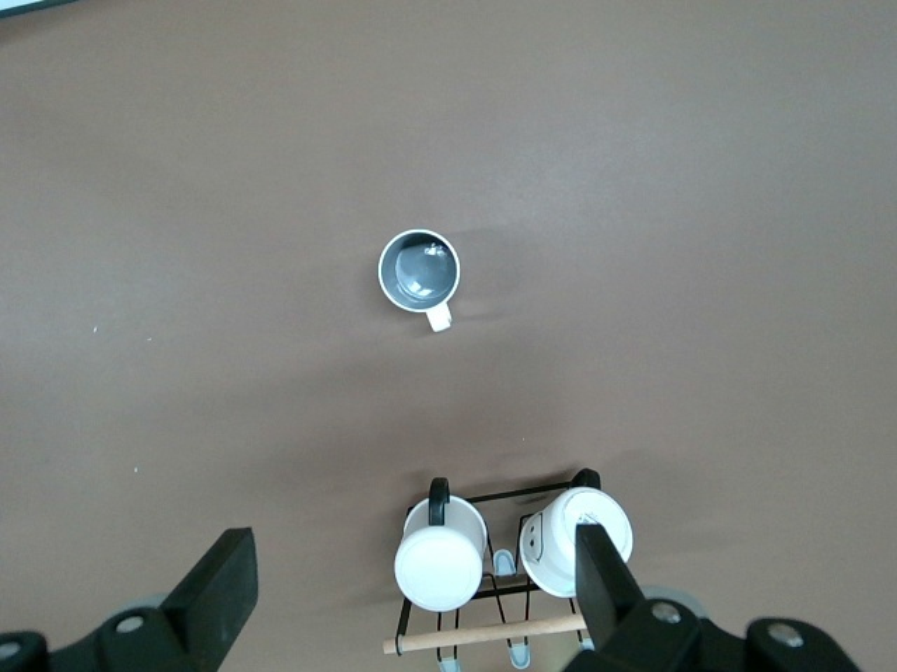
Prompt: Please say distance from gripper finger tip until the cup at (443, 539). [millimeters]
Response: approx 389 millimeters

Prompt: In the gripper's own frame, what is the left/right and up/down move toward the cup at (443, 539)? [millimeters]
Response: 6 millimeters right and 178 millimeters down

